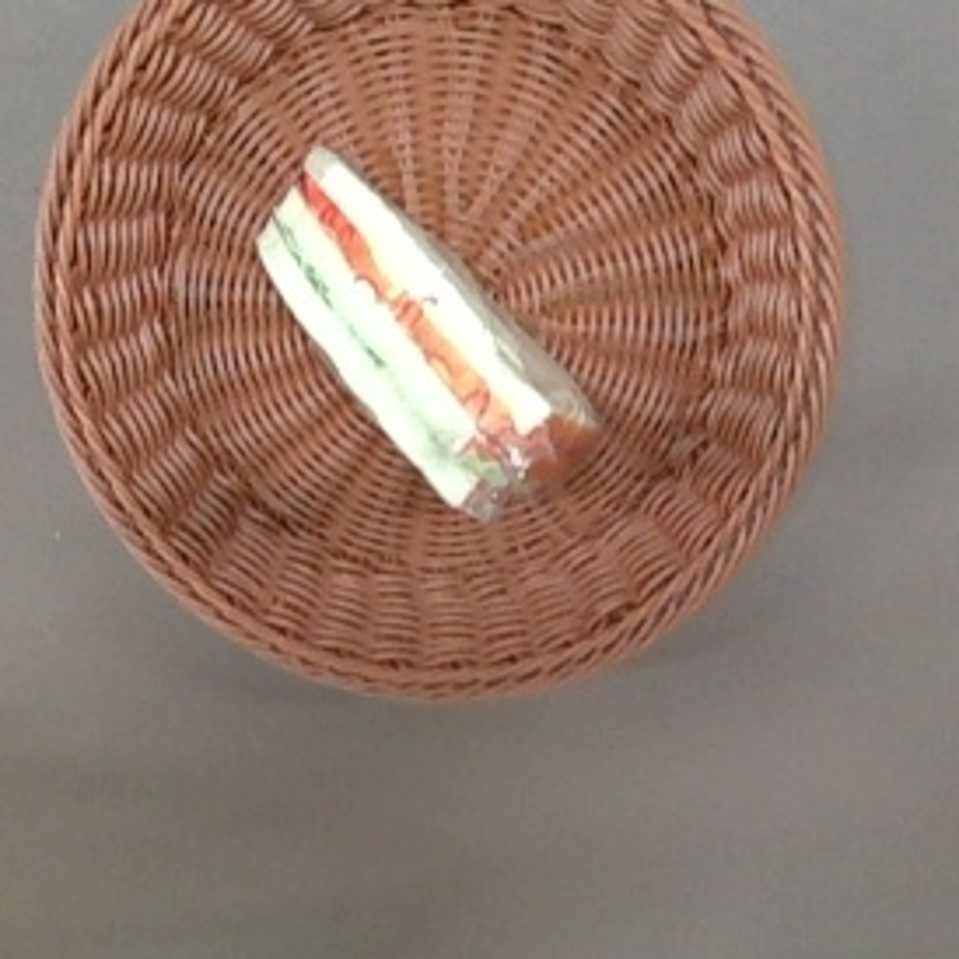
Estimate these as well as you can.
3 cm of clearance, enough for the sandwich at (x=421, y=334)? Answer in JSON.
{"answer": false}
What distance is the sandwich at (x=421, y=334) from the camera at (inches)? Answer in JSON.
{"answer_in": 18}
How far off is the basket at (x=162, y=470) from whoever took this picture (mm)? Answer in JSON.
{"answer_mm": 535}
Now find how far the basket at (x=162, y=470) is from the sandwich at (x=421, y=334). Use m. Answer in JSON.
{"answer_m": 0.14}
